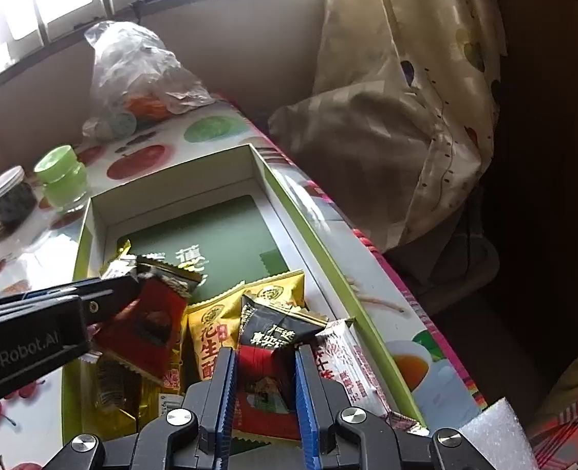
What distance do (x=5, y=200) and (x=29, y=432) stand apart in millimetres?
317

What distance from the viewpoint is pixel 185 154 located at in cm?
34.9

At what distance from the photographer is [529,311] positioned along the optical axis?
0.610m

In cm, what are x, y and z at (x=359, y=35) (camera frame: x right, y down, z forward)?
(15.1, -40.9, 54.2)

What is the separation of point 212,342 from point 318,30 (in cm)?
68.0

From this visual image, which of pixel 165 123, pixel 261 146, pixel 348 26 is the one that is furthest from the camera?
pixel 348 26

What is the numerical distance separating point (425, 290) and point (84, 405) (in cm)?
58.4

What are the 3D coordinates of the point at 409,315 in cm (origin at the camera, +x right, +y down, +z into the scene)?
(7.0, 4.4, 16.7)

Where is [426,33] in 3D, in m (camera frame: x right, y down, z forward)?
(0.230, -0.337, 0.408)

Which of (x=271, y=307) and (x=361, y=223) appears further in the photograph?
(x=361, y=223)

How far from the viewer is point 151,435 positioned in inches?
2.38

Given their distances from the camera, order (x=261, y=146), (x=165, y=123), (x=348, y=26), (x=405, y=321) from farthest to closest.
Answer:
(x=348, y=26)
(x=165, y=123)
(x=261, y=146)
(x=405, y=321)

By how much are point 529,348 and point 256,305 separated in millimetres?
859

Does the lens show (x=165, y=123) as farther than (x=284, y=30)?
No

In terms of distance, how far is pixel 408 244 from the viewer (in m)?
0.543

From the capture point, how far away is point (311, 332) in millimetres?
117

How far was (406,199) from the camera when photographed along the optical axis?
0.505 m

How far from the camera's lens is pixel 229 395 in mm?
83

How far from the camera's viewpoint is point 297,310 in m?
0.128

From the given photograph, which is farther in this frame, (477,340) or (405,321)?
(477,340)

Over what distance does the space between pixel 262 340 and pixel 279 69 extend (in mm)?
633

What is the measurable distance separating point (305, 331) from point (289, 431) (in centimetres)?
3.9

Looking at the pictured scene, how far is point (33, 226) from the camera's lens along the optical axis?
0.962ft
